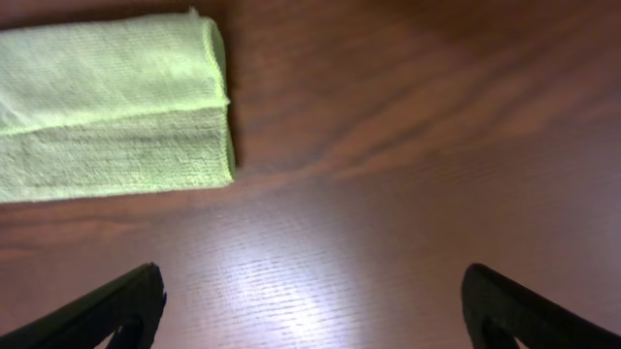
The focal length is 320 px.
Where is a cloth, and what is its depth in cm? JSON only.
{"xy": [114, 101], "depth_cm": 21.0}
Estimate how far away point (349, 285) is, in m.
0.232
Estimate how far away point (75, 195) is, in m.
0.226
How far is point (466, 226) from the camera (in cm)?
21.5
